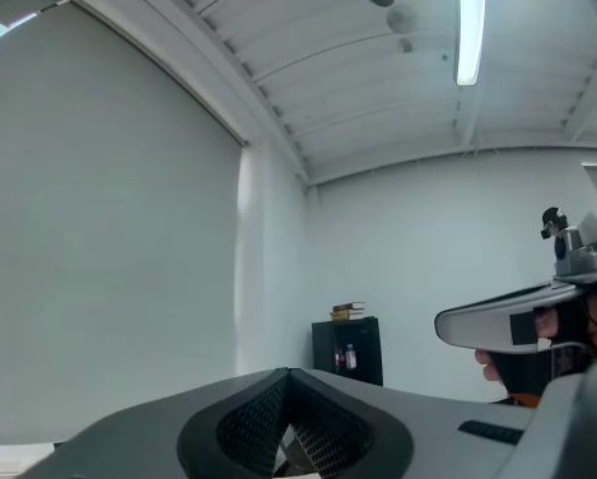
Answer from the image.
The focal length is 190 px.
In camera coordinates, the spot at pixel [318, 260] has a depth of 2.09 m.
The spot at pixel [441, 167] has a depth from the camera of 1.92 m.
In this image, the depth of the spot at pixel [260, 356] is roughly 0.92 m.
Measured from the camera, the farther of the spot at pixel [237, 322] and the spot at pixel [341, 245] is the spot at pixel [341, 245].
Seen from the camera, the spot at pixel [429, 161] lies at a depth of 2.00 m.
